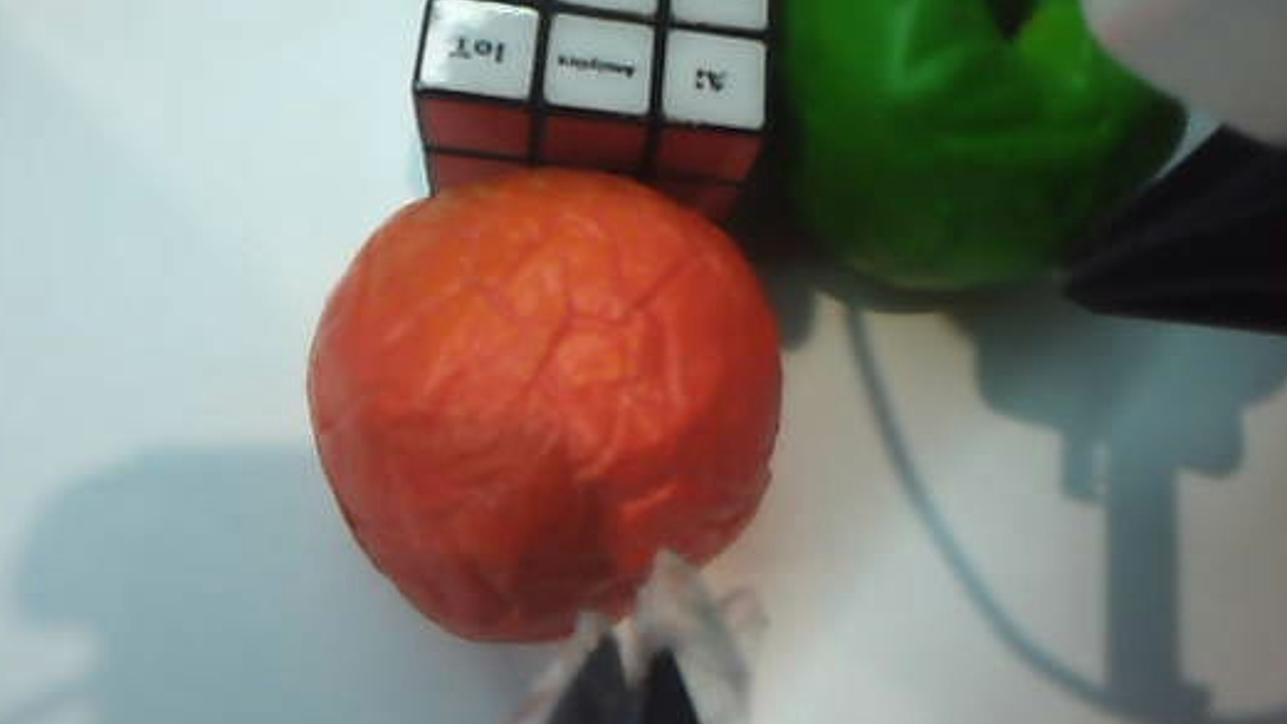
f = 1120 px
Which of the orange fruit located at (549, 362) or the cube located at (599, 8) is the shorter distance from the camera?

The orange fruit.

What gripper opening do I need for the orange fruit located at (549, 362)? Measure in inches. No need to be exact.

3 in.

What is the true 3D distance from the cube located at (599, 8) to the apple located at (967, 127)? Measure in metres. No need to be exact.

0.06 m.

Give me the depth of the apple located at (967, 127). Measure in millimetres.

181 mm.

